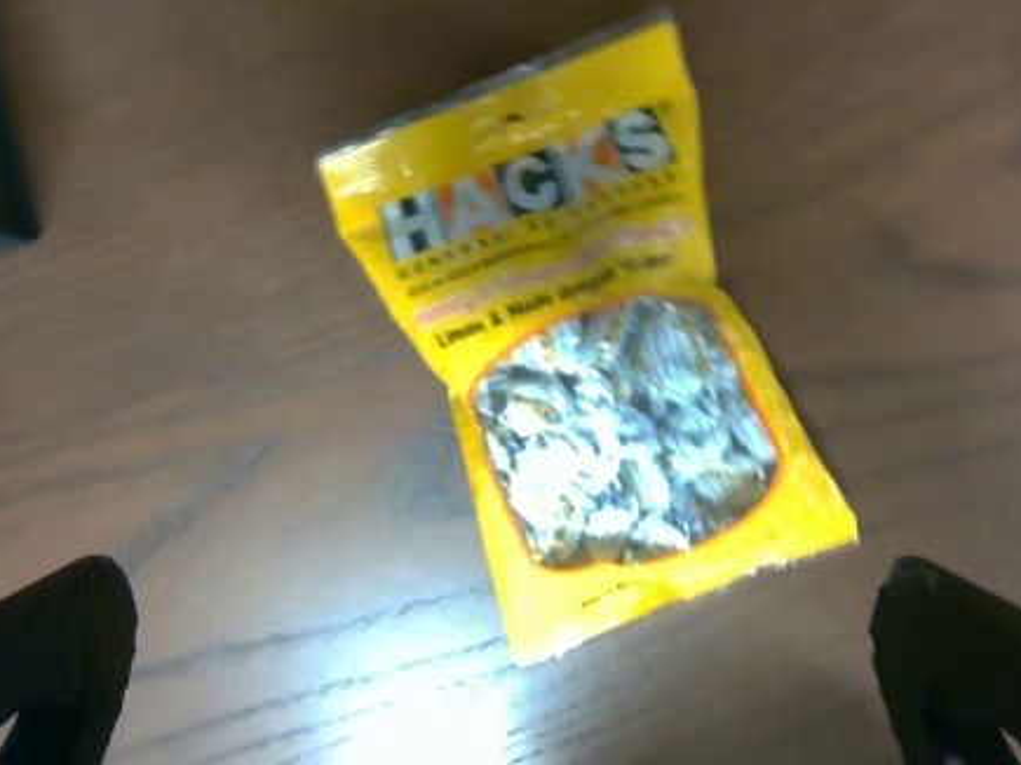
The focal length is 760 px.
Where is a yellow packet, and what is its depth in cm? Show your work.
Position in the image: (519, 200)
Endpoints: (490, 83), (686, 596)
Span in pixels = sqrt((686 - 490)**2 + (596 - 83)**2) = 549 px
Real span ~ 16.5 cm
Depth = focal length * real span / span in pixels = 760 * 16.5 / 549 = 22.8 cm
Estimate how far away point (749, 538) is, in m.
0.224
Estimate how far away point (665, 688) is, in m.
0.247
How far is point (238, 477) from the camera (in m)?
0.247
